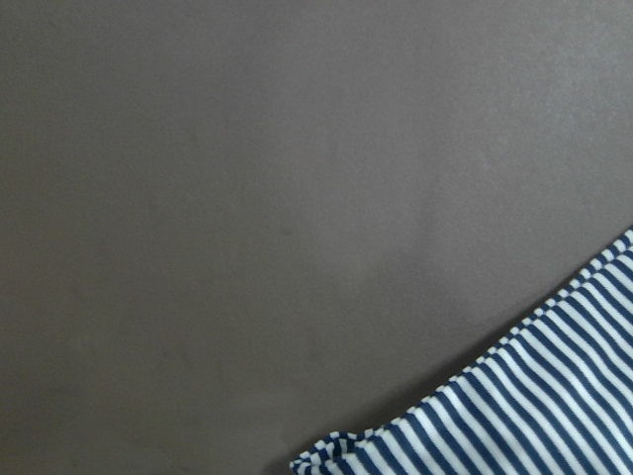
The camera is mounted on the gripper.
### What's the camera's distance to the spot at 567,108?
7.0 inches

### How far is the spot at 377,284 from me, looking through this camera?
6.6 inches

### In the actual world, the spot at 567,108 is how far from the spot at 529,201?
1.6 inches

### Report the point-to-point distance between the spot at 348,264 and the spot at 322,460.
2.7 inches

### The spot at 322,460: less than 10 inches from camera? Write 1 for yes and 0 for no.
1

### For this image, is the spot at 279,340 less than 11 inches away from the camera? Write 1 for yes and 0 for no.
1

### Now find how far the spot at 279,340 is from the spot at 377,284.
1.6 inches

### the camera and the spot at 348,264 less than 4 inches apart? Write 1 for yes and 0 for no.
0

